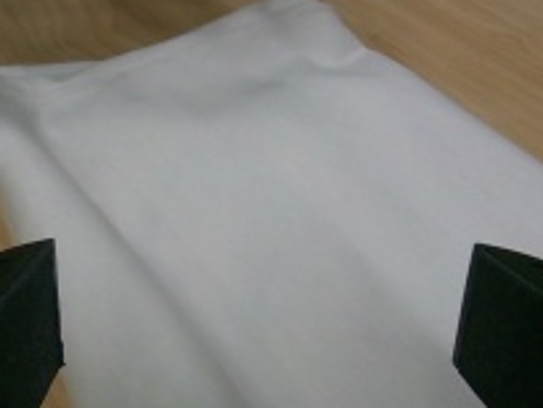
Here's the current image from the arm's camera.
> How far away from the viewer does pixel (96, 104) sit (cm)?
23.6 cm.
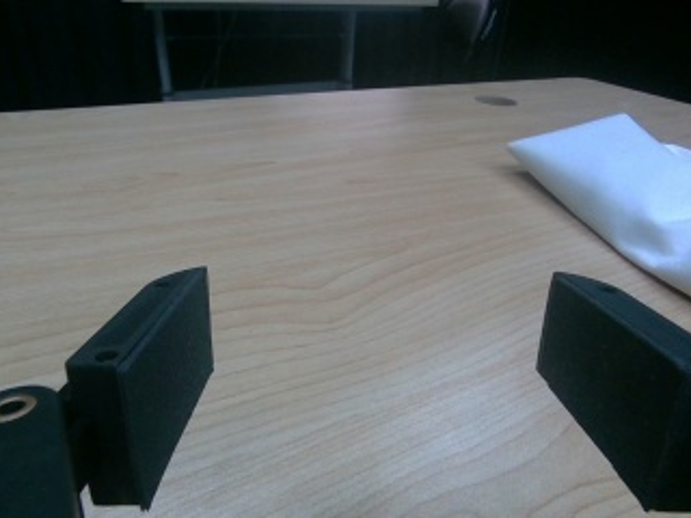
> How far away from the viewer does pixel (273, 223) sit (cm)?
27.4 cm.
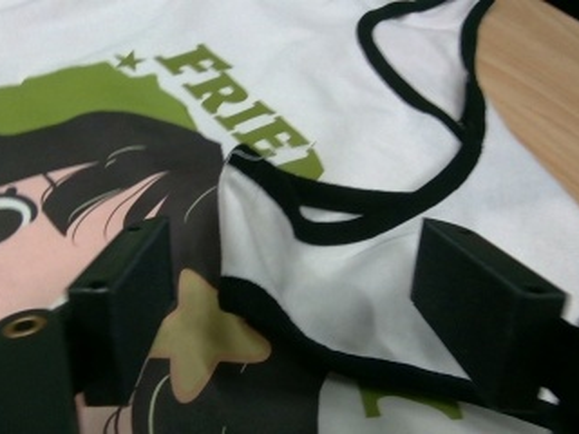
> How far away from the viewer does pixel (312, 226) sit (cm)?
13.4 cm.
